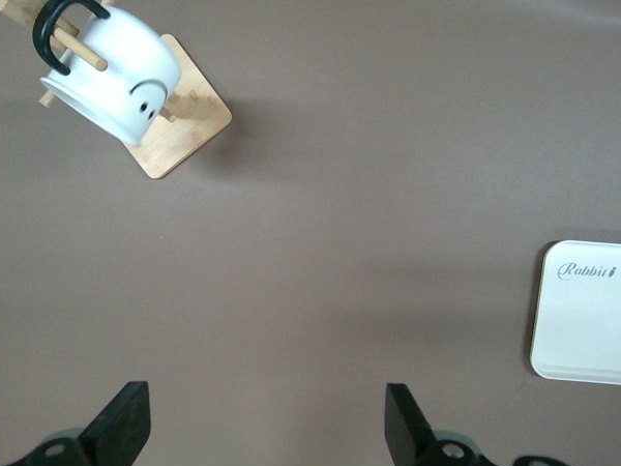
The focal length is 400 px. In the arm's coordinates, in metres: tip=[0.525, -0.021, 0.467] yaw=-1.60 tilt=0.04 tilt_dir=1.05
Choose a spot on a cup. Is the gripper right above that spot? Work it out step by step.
Cup: pixel (122, 97)
Where the gripper would land: (297, 271)
Gap right in the image ≈ -0.134 m
Gap up in the image ≈ 0.181 m
Image right, in the arm's axes = (cos(yaw), sin(yaw)) = (cos(-1.60), sin(-1.60)) = (-0.029, -1.000)
Image up, in the arm's axes = (-sin(yaw), cos(yaw)) = (1.000, -0.029)
Move = gap right × image right + gap up × image up = -0.134 × (-0.029, -1.000) + 0.181 × (1.000, -0.029) = (0.185, 0.129) m
Goal = tip + move = (0.525, -0.021) + (0.185, 0.129) = (0.710, 0.108) m
Distance to move = √(0.185² + 0.129²) = 0.226 m
Lined up (within 0.02 m)? 0.226 ≥ 0.02, so no
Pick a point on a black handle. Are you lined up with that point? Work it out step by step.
Black handle: pixel (39, 35)
Where the gripper would land: (297, 271)
Gap right in the image ≈ -0.184 m
Gap up in the image ≈ 0.221 m
Image right, in the arm's axes = (cos(yaw), sin(yaw)) = (cos(-1.60), sin(-1.60)) = (-0.029, -1.000)
Image up, in the arm's axes = (-sin(yaw), cos(yaw)) = (1.000, -0.029)
Move = gap right × image right + gap up × image up = -0.184 × (-0.029, -1.000) + 0.221 × (1.000, -0.029) = (0.226, 0.178) m
Goal = tip + move = (0.525, -0.021) + (0.226, 0.178) = (0.751, 0.157) m
Distance to move = √(0.226² + 0.178²) = 0.288 m
Lined up (within 0.02 m)? 0.288 ≥ 0.02, so no
